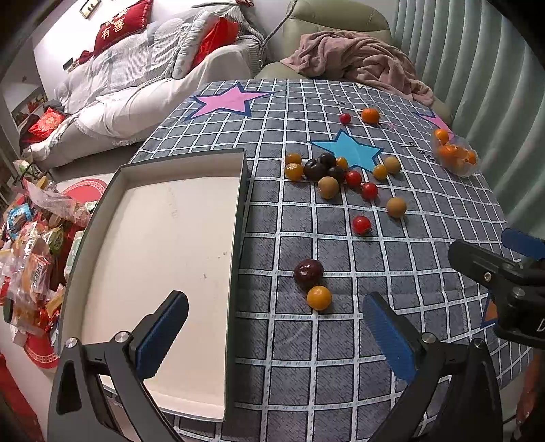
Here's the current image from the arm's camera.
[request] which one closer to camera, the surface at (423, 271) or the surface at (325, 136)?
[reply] The surface at (423, 271), I think.
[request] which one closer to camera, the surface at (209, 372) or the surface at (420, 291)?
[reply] The surface at (209, 372), I think.
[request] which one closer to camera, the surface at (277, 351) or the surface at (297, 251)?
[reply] The surface at (277, 351), I think.
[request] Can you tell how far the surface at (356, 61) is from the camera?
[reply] The depth is 26.1 in.
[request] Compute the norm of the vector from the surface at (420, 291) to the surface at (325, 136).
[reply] They're about 10.9 in apart.
